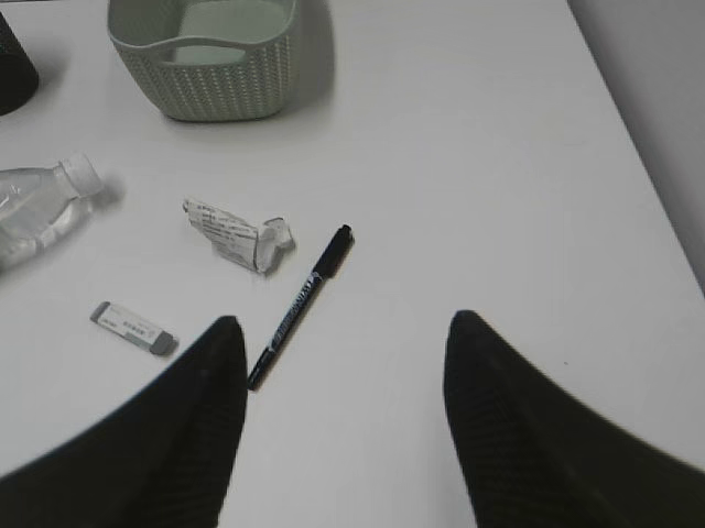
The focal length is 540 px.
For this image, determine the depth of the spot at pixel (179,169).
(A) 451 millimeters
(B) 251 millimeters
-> A
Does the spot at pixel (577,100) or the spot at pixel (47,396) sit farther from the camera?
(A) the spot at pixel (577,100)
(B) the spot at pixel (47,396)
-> A
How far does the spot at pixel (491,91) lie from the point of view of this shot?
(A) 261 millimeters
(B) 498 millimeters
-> B
